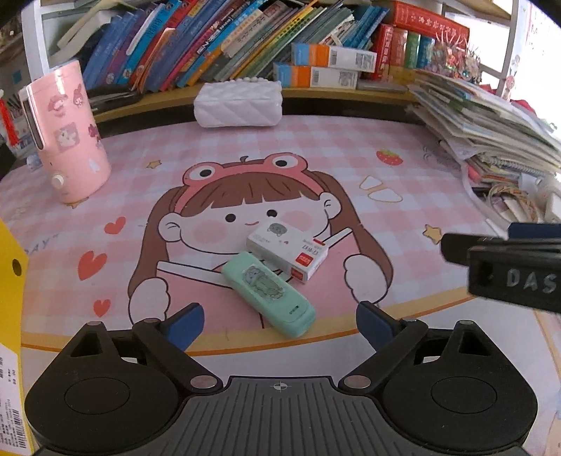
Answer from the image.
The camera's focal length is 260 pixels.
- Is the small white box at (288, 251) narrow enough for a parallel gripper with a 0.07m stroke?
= Yes
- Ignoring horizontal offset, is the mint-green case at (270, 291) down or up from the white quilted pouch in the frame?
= down
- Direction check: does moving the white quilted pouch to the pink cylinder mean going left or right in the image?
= left
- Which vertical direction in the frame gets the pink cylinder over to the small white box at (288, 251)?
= down
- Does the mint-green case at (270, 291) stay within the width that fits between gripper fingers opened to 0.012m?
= No
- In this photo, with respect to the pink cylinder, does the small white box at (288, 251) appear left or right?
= right
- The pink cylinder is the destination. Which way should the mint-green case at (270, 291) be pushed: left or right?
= left
